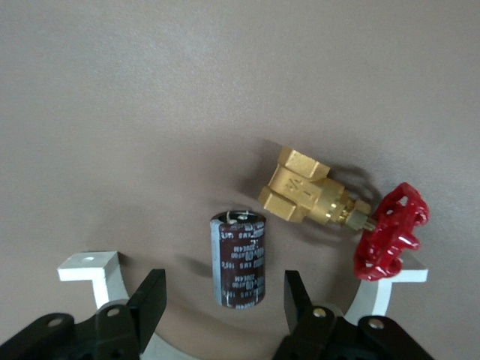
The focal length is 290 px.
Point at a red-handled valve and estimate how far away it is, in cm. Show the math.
Location: (402, 210)
Opposite edges: (369, 279), (417, 192)
Size in the image = √((417 - 369)² + (279 - 192)²) = 99 px
Physical size ≈ 4.8 cm
Depth = focal length × physical size / size in the image = 290 × 4.8 / 99 = 14.1 cm
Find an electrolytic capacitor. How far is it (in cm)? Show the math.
Location: (237, 230)
Opposite edges: (237, 211), (237, 308)
Size in the image = 308 - 211 = 97 px
Physical size ≈ 5.2 cm
Depth = focal length × physical size / size in the image = 290 × 5.2 / 97 = 15.5 cm
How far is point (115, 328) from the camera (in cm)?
10.0
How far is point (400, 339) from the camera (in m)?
0.096
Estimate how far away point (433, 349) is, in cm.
18.6
